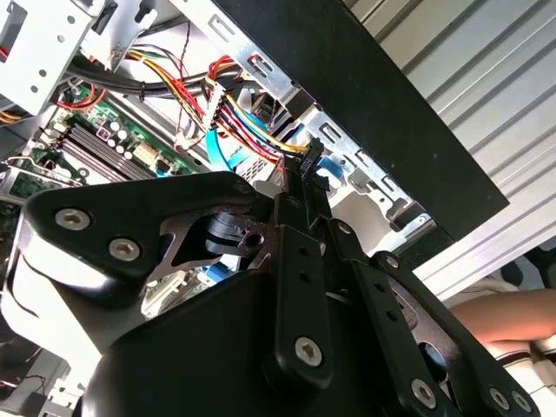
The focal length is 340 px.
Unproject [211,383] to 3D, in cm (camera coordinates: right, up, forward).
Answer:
(-1.1, -3.0, 5.7)

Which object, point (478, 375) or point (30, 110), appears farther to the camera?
point (30, 110)

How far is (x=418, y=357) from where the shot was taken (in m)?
0.076

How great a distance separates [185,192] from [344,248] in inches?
2.22

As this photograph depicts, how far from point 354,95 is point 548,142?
31.8 centimetres

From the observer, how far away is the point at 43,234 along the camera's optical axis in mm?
64

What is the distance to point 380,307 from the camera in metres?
0.086

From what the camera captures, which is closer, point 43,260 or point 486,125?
point 43,260

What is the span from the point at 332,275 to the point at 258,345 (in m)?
0.049

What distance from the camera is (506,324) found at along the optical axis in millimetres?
510

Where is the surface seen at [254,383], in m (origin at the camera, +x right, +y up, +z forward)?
(-0.004, -0.031, 0.061)

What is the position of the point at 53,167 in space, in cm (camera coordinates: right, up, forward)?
(-22.5, 4.0, 34.2)

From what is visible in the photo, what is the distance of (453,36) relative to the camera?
0.302 meters

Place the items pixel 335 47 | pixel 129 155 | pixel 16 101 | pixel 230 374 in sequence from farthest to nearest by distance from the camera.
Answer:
1. pixel 129 155
2. pixel 16 101
3. pixel 335 47
4. pixel 230 374

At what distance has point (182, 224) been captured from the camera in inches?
3.72

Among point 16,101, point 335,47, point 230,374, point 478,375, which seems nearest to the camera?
point 230,374

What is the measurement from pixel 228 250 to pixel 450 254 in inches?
15.89

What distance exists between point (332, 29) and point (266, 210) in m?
0.083

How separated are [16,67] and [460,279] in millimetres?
502

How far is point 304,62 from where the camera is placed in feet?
0.490

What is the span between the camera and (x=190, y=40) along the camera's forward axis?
296 millimetres

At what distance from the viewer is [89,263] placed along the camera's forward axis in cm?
6.5

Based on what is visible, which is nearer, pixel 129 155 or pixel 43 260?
pixel 43 260
